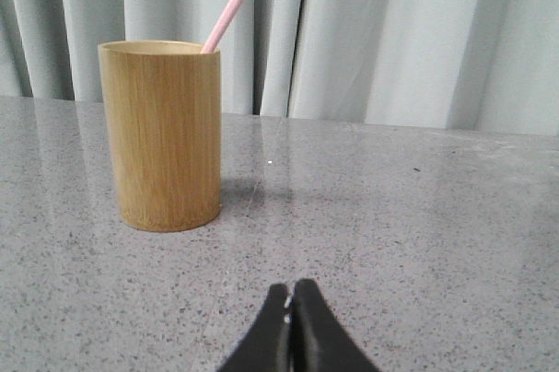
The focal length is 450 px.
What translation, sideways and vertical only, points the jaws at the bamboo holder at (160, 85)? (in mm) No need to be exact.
left: 89 and up: 32
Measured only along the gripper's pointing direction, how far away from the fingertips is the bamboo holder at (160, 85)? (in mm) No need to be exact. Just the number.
201
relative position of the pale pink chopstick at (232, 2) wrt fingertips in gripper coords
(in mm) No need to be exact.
left: 44, up: 82 and forward: 226
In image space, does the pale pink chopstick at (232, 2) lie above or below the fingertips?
above
